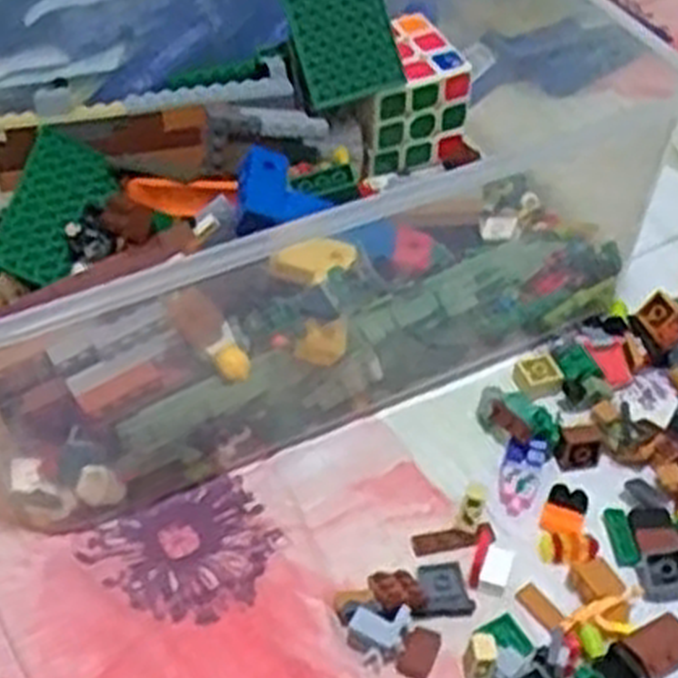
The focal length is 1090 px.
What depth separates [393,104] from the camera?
0.54m

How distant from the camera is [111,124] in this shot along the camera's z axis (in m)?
0.52

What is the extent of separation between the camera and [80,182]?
0.52m

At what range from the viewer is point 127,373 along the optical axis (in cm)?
43.8

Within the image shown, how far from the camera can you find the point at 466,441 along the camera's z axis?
451 mm

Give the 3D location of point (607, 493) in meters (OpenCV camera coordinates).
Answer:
(0.107, 0.062, 0.428)

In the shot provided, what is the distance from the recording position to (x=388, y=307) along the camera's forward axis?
46.1 centimetres

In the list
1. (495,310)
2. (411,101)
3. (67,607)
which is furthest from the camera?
(411,101)

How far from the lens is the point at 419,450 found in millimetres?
449

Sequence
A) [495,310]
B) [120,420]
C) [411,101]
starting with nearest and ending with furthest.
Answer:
[120,420]
[495,310]
[411,101]

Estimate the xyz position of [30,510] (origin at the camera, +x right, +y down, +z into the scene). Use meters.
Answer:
(-0.118, 0.065, 0.419)

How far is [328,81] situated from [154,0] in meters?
0.11

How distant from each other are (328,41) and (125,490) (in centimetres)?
24.0

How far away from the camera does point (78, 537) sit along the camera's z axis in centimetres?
42.0

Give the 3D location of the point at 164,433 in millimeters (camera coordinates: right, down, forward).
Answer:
(-68, 37, 424)

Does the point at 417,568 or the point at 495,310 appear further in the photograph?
the point at 495,310

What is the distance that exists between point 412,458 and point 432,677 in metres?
0.10

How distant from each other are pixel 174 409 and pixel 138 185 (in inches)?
4.92

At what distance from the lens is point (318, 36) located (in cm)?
52.8

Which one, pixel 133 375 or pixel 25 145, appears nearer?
pixel 133 375

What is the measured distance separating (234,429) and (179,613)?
7.9 cm

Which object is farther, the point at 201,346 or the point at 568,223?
the point at 568,223
